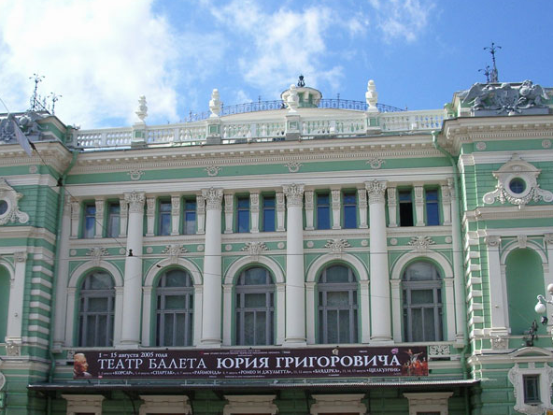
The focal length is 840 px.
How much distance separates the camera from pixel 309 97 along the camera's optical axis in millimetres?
42519

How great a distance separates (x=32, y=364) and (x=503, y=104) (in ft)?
65.1

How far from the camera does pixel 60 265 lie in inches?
1322

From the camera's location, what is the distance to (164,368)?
1219 inches

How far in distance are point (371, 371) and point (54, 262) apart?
43.4 feet

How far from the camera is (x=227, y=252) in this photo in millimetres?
33018

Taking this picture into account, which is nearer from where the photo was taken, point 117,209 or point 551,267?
point 551,267

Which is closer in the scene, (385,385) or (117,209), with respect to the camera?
(385,385)

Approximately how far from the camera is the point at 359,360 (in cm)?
3016

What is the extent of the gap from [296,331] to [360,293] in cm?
285

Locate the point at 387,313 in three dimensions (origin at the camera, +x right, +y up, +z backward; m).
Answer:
(4.11, -3.94, -31.30)

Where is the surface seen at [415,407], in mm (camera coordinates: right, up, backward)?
(4987, -7171, -30298)

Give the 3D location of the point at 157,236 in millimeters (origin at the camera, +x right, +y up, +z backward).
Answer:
(-4764, -1140, -33660)

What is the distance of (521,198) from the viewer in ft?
98.1

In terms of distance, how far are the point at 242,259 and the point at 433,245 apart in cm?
739

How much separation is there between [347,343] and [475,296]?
5.30 metres

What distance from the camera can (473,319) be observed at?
96.6 feet

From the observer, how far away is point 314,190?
33197 millimetres

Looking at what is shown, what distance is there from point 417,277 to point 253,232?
6.56 metres

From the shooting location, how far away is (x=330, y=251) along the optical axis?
32.5 metres
